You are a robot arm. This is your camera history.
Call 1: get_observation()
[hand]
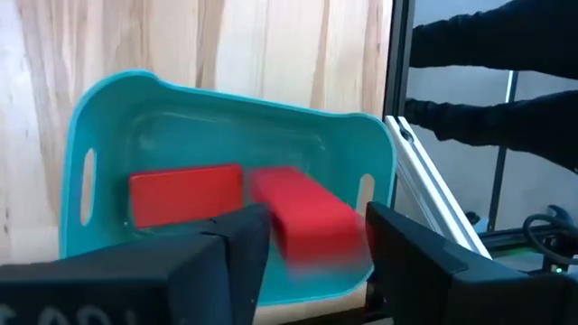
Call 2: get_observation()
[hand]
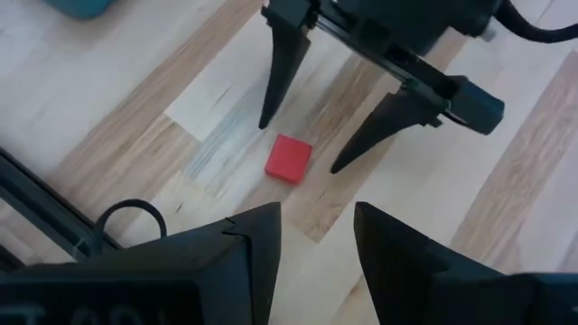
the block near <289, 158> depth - 224 millimeters
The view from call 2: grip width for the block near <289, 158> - 31 millimeters
